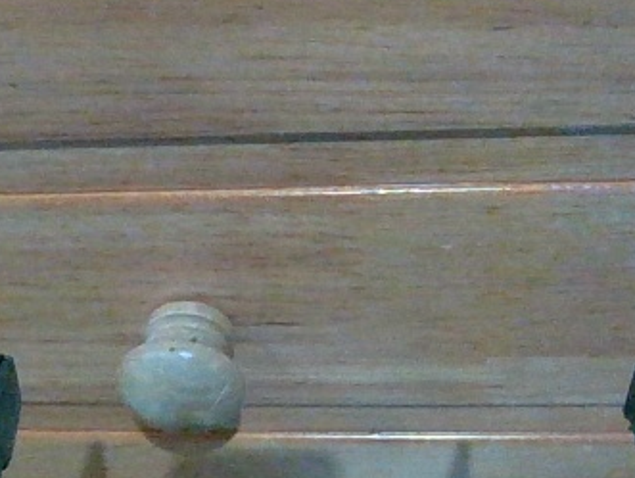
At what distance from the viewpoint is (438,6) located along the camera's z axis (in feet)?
0.362

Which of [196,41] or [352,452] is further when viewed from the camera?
[352,452]

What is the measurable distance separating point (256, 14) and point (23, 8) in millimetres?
34

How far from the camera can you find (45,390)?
161mm

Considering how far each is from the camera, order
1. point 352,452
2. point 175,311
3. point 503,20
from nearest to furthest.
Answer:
point 503,20
point 175,311
point 352,452

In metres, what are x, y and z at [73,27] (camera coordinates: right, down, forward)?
(-0.036, -0.031, 0.111)

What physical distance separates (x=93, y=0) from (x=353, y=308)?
0.239ft

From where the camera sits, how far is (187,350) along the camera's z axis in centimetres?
13.8

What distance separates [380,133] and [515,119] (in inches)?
0.82

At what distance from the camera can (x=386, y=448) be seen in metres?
0.177

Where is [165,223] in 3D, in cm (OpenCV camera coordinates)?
(-2.7, -0.3, 13.4)

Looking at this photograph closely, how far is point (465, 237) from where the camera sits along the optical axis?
0.449 feet

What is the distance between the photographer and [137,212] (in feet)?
0.433

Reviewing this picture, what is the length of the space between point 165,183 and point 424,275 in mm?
50

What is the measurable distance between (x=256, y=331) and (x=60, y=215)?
0.044m

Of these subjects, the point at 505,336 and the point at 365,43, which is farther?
the point at 505,336

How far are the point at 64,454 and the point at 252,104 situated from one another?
0.106 meters

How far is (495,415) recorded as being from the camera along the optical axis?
6.63 inches

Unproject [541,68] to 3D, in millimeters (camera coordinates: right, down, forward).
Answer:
(33, -26, 117)

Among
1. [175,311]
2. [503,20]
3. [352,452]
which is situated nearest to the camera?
[503,20]

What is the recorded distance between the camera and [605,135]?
125mm

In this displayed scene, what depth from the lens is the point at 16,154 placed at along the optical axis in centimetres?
12.4

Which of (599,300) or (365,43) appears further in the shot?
(599,300)
